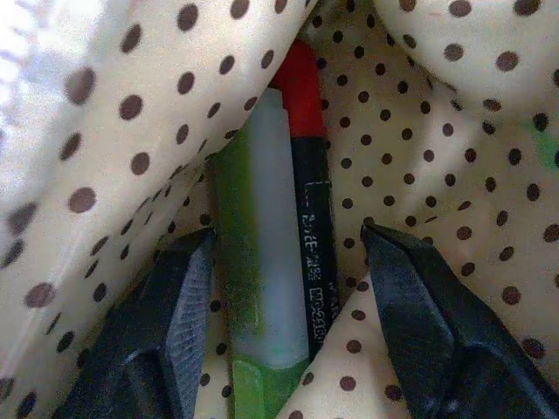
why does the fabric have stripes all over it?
it doesn't have stripes, it's covered in dark polka dots.
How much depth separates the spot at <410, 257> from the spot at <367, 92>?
Roughly 0.038 metres.
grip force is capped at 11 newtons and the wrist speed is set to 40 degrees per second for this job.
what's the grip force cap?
the grip force is capped at 11 newtons.
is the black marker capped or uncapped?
capped
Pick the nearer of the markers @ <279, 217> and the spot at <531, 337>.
It looks like the spot at <531, 337> is nearer.
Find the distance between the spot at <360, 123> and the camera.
0.115 metres.
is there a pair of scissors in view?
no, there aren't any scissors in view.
